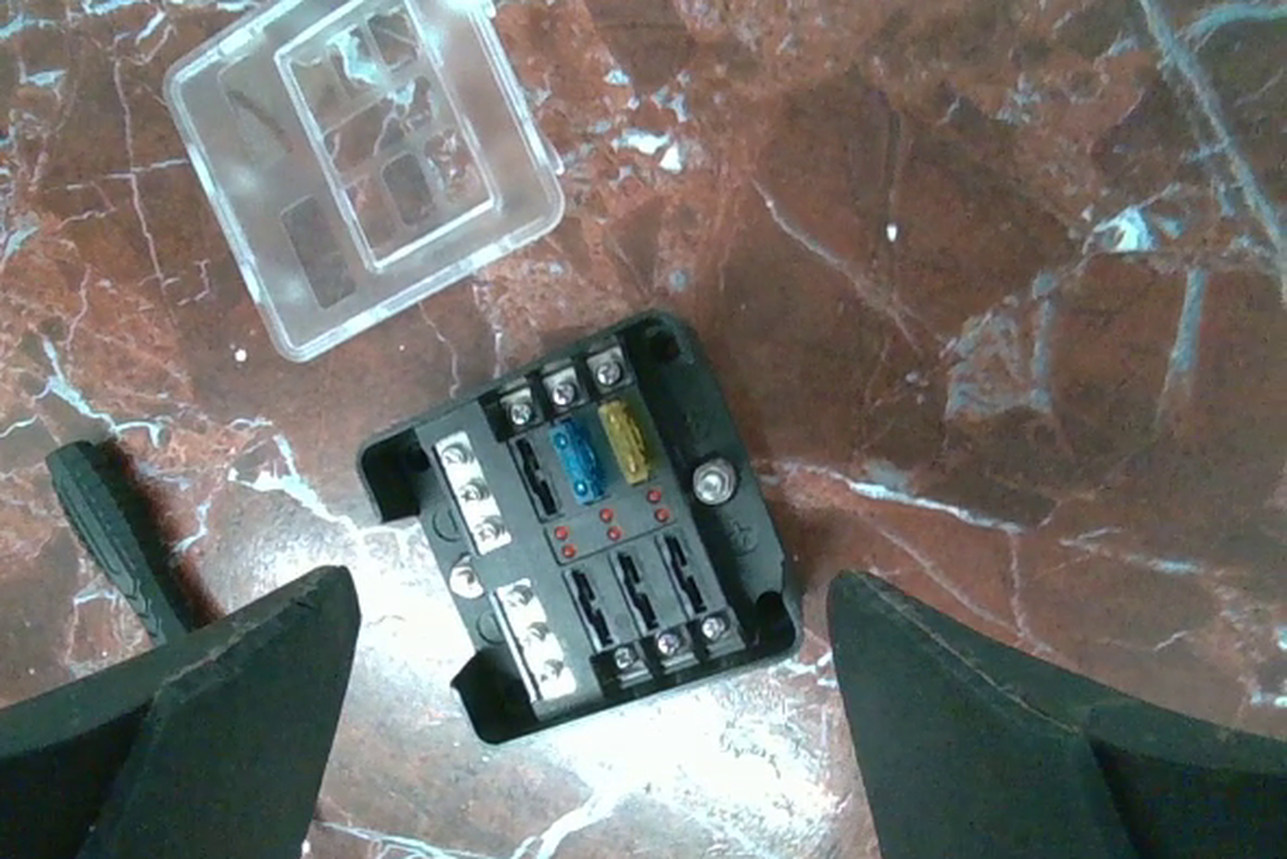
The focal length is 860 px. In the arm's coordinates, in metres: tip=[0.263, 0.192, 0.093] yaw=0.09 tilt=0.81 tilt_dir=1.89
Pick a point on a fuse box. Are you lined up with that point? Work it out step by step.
Fuse box: at (577, 529)
Going straight down, the gripper lands at: (630, 533)
Error right in the picture ~ -0.013 m
Error up in the picture ~ 0.000 m
Picture right, in the arm's axes = (cos(yaw), sin(yaw)) = (cos(0.09), sin(0.09)) = (0.996, 0.090)
Picture up, in the arm's axes = (-sin(yaw), cos(yaw)) = (-0.090, 0.996)
Move = error right * picture right + error up * picture up = -0.013 * (0.996, 0.090) + 0.000 * (-0.090, 0.996) = (-0.013, -0.001) m
Target = tip + move = (0.263, 0.192) + (-0.013, -0.001) = (0.250, 0.191) m
Length of the move = sqrt((-0.013)**2 + (-0.001)**2) = 0.013 m
Lined up (within 0.02 m)? 0.013 < 0.02, so yes
